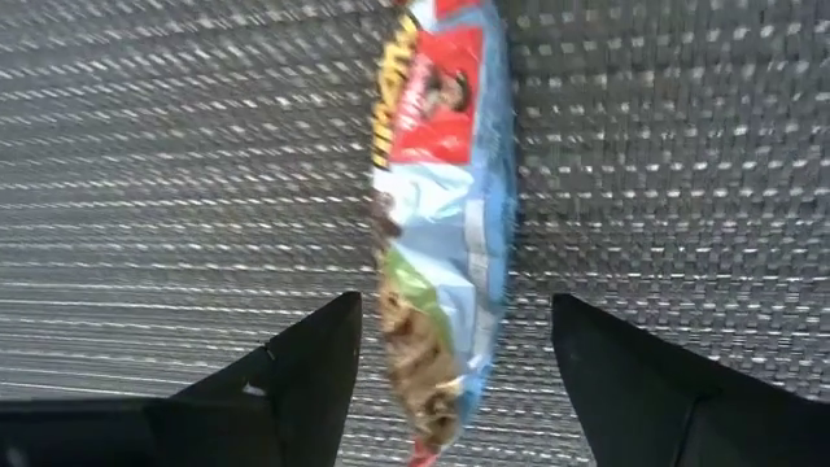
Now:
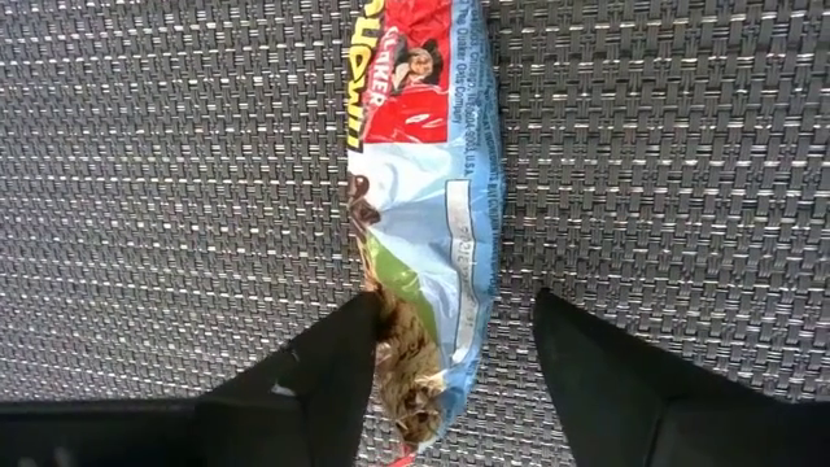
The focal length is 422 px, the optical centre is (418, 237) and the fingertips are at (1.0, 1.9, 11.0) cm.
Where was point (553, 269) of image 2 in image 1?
[575, 271]
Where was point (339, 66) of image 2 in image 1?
[366, 90]
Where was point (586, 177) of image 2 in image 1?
[604, 183]
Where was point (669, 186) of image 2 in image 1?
[682, 189]
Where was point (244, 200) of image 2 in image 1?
[258, 218]
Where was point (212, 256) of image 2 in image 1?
[214, 273]
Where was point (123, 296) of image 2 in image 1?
[122, 315]
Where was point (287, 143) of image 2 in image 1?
[310, 162]
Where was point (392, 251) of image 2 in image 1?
[413, 265]
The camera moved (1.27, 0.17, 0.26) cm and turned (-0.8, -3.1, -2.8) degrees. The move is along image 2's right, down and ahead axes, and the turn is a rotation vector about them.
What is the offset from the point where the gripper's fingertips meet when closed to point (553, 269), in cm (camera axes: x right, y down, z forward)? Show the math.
In image 1: (575, 271)
Lens distortion: small
Corrected for the turn = (575, 271) rotated by (0.8, 3.1, 2.8) degrees = (600, 274)
Shift in x = 600 - 553 = 47 px
Pixels from centre = 600 - 418 = 182 px
Depth = (focal length * move right - pixels from centre * move ahead) / shift = (422 * 1.27 - 182 * 0.26) / 47 = (535.94 - 47.32) / 47 = 488.62 / 47 = 10.4 cm
Right of the camera = (x - centre x) * depth / focal length = (553 - 418) * 10.4 / 422 = 3.3 cm
Down from the camera = (y - centre y) * depth / focal length = (269 - 237) * 10.4 / 422 = 0.8 cm
From the fingertips = (right, down, depth) - fingertips = (3.3, 0.8, 10.4) - (1.0, 1.9, 11.0) = (2.3, -1.1, -0.6) cm
Would closing now pinch that exact spot? maybe
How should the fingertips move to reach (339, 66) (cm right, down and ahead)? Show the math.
In image 1: (366, 90)
Lens distortion: small
Corrected for the turn = (366, 90) rotated by (0.8, 3.1, 2.8) degrees = (396, 82)
Shift in x = 396 - 339 = 57 px
Pixels from centre = 396 - 418 = -22 px
Depth = (focal length * move right - pixels from centre * move ahead) / shift = (422 * 1.27 - (-22) * 0.26) / 57 = (535.94 - (-5.72)) / 57 = 541.66 / 57 = 9.5 cm
Right of the camera = (x - centre x) * depth / focal length = (339 - 418) * 9.5 / 422 = -1.8 cm
Down from the camera = (y - centre y) * depth / focal length = (66 - 237) * 9.5 / 422 = -3.8 cm
From the fingertips = (right, down, depth) - fingertips = (-1.8, -3.8, 9.5) - (1.0, 1.9, 11.0) = (-2.8, -5.7, -1.5) cm
Would closing now pinch that exact spot? no
